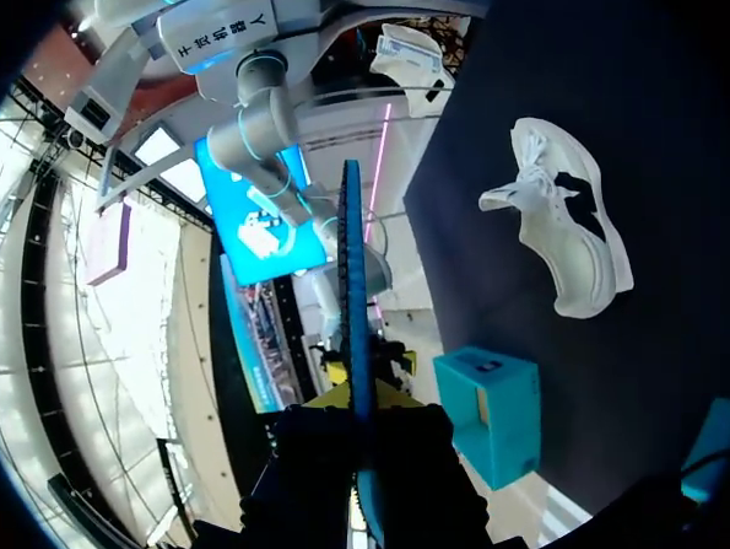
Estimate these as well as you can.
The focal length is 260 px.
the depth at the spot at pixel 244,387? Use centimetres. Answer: 571
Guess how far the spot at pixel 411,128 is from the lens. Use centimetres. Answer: 258
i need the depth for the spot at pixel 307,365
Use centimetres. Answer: 656
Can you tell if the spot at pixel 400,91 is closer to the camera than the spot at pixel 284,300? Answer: yes
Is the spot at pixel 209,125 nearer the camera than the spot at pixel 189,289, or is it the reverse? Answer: spot at pixel 209,125
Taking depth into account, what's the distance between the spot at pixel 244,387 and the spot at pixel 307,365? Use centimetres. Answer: 182
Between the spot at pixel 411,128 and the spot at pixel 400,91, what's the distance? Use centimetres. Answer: 94
